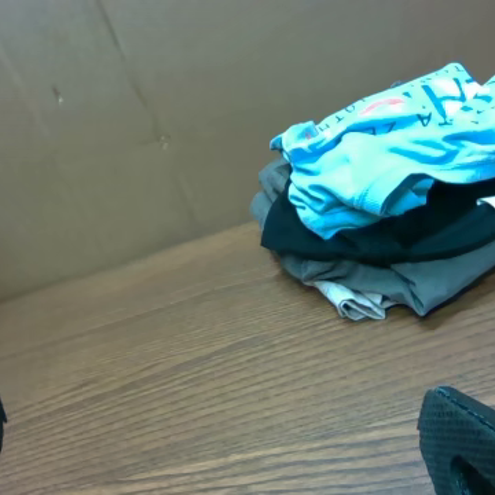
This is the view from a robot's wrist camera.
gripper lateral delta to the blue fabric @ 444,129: right by 18.4 cm
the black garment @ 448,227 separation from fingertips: 31.7 cm
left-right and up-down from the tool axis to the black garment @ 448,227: right by 18.4 cm, down by 6.0 cm
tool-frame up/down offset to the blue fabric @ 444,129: up by 0.9 cm
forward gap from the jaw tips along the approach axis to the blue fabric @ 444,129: 28.8 cm
